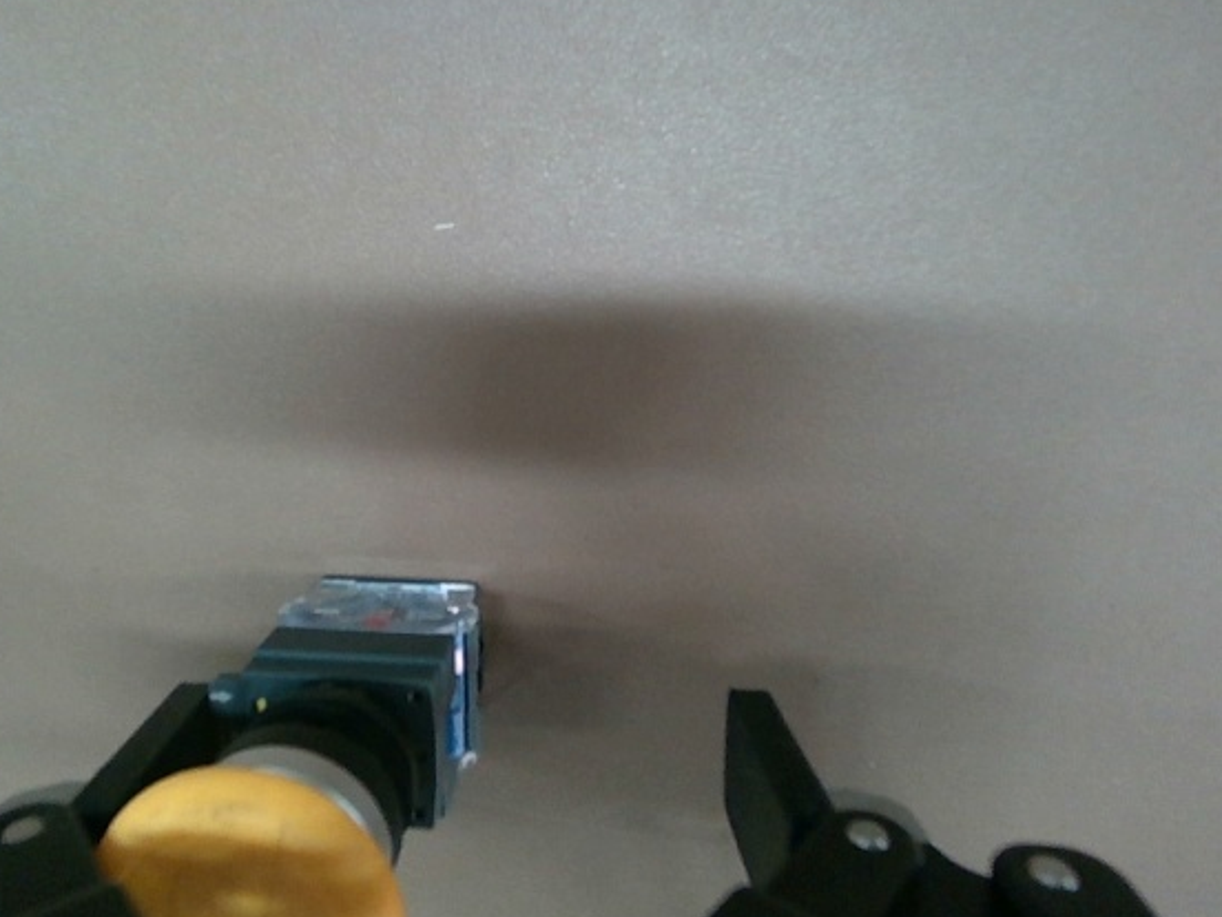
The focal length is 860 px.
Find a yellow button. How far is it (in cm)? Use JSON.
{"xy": [249, 853], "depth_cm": 10.0}
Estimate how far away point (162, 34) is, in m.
0.159
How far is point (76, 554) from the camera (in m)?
0.177
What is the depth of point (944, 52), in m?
0.145
